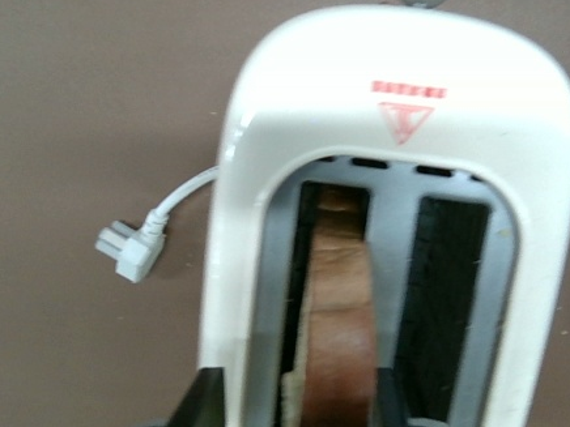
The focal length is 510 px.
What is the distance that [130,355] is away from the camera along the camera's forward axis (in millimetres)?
379

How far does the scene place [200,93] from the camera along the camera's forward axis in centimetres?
32.9

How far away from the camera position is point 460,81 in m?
0.157

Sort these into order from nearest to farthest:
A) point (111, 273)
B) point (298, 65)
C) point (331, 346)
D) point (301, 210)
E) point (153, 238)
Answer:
point (331, 346)
point (298, 65)
point (301, 210)
point (153, 238)
point (111, 273)

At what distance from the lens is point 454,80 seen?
0.157m

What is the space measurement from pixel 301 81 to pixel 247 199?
4.3 centimetres

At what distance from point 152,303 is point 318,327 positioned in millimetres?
254

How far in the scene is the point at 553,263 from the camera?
17.1 cm

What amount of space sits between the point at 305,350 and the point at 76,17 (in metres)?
0.285

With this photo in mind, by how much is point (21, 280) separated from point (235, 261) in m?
0.259

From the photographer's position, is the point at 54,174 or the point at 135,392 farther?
the point at 135,392

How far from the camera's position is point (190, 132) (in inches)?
13.20

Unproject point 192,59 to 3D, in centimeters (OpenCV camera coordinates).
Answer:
(-5.8, -9.8, 32.4)

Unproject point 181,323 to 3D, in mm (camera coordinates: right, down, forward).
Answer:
(-73, 78, 368)

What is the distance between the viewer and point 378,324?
18.4cm

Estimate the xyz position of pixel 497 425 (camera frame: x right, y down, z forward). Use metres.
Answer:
(0.079, 0.079, 0.184)

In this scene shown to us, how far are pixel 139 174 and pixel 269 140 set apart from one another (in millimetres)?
200

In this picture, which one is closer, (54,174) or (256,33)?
(256,33)

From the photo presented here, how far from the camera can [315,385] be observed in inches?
5.12

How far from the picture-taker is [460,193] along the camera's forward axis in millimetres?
171

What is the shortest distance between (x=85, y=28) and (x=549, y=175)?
29.1 centimetres

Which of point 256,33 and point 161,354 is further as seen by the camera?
point 161,354

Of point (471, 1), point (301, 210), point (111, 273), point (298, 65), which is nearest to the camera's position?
point (298, 65)
